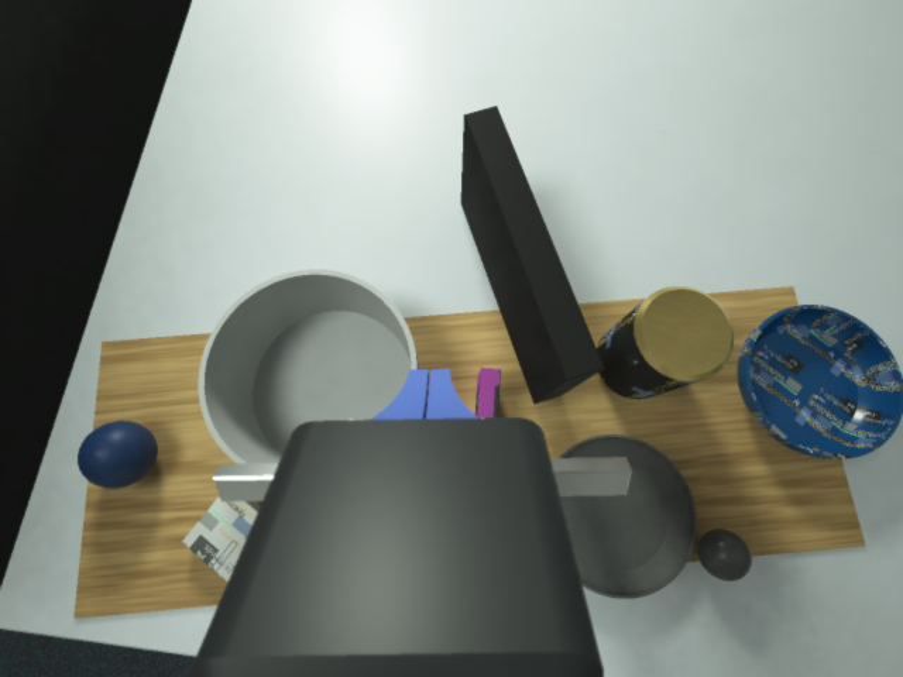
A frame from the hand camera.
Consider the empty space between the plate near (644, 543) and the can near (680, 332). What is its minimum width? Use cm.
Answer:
4
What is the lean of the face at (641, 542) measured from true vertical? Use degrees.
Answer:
90
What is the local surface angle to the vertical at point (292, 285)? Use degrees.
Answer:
1
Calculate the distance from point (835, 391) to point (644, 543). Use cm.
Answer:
23
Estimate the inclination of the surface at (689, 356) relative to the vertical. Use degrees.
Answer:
90
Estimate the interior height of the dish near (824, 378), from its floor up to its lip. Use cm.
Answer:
3
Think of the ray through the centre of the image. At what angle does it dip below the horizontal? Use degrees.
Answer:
75
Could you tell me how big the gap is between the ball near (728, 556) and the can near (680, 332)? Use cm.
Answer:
12
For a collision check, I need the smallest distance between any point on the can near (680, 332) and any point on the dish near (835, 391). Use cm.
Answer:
5
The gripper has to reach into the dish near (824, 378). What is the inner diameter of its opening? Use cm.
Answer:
13
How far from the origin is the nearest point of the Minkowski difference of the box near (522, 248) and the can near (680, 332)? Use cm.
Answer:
4
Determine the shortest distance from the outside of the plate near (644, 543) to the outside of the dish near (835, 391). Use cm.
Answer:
8
